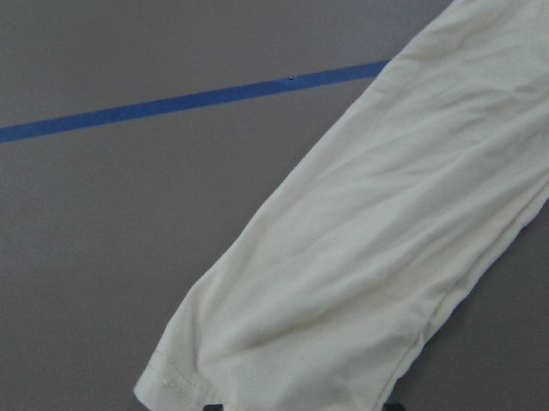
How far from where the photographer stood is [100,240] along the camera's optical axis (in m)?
0.199

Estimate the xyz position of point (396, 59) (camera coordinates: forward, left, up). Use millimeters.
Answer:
(233, -71, 87)

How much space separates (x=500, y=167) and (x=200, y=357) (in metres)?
0.180

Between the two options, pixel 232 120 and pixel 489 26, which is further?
pixel 489 26

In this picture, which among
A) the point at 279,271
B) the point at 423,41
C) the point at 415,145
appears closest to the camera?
the point at 279,271

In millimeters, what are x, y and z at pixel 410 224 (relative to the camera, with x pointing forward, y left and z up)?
(199, -68, -8)

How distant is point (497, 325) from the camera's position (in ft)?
0.610

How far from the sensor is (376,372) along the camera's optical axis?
175 mm

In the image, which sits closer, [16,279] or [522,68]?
[16,279]

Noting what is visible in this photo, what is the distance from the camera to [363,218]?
0.658ft

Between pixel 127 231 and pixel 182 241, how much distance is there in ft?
0.093

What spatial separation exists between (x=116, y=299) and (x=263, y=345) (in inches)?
2.87

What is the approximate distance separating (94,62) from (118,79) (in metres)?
0.020

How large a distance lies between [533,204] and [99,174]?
8.97 inches

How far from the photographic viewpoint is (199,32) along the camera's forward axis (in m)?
0.248

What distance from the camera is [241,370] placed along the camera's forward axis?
0.571 feet

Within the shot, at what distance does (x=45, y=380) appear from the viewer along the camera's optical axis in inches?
6.88

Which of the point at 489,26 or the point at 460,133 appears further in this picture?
the point at 489,26

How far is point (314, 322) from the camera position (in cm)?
18.2

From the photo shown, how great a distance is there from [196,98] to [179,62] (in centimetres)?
2.9

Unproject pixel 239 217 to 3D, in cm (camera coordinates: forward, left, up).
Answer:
(20.4, 1.8, -0.5)

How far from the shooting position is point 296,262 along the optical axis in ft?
0.630

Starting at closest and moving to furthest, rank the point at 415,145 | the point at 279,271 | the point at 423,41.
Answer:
the point at 279,271 → the point at 415,145 → the point at 423,41
